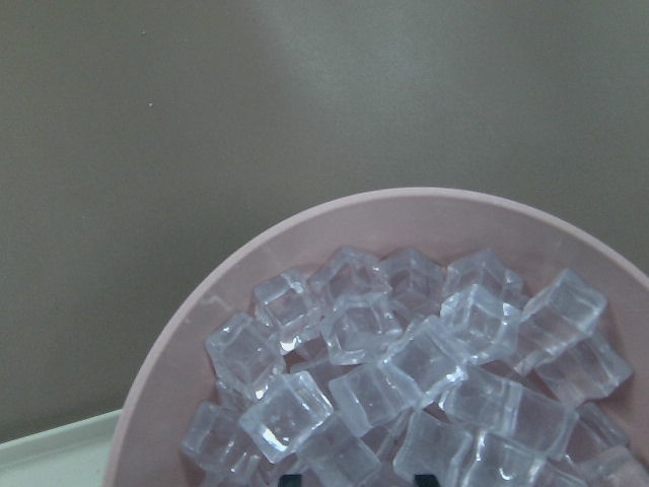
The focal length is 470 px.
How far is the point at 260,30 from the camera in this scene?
31.3 cm

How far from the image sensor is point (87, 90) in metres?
0.29

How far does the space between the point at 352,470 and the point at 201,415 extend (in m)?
0.06

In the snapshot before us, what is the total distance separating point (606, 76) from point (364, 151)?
17.2 centimetres

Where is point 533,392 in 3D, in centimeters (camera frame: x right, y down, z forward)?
(7.8, 5.5, 17.7)

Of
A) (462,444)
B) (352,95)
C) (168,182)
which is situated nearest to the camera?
(462,444)

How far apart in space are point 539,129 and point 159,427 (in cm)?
27.0

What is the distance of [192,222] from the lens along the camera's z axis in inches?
10.59

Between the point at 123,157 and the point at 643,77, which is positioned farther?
the point at 643,77

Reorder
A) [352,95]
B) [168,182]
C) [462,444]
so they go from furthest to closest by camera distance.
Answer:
[352,95] > [168,182] > [462,444]

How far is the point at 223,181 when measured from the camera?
0.911ft

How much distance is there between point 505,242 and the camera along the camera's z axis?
0.595ft

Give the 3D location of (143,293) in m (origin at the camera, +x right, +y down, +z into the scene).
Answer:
(-0.098, 0.026, 0.255)

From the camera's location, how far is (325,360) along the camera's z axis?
17.9cm

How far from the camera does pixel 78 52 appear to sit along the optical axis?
11.97 inches

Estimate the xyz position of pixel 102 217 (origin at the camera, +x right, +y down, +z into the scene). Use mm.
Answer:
(-126, -16, 268)

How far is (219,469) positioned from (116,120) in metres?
0.22

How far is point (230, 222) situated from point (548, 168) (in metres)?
0.19

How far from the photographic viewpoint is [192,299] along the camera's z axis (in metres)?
0.15

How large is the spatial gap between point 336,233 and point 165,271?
0.408 ft

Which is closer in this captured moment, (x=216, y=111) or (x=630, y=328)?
(x=630, y=328)

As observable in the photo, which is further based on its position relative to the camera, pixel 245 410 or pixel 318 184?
pixel 318 184

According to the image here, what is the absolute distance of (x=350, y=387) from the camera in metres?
0.17
